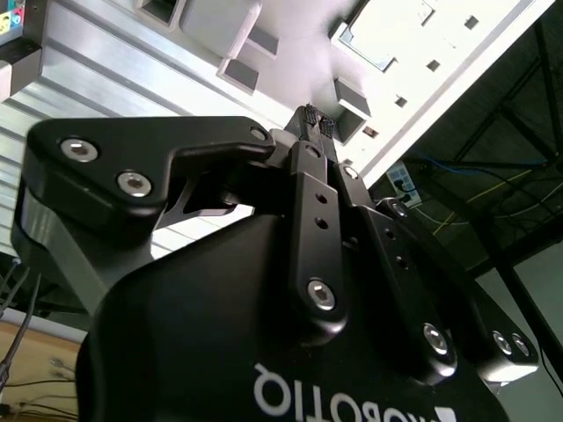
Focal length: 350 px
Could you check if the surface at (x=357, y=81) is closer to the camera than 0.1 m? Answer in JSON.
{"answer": false}

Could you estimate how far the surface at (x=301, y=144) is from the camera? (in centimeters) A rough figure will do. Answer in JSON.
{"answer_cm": 13}

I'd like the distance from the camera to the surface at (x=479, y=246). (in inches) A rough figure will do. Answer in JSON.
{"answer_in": 61}

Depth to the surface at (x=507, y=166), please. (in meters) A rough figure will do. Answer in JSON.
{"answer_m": 1.04}

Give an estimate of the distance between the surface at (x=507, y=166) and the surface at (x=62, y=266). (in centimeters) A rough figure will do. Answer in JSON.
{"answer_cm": 122}

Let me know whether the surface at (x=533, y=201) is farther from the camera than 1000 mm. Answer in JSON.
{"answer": true}

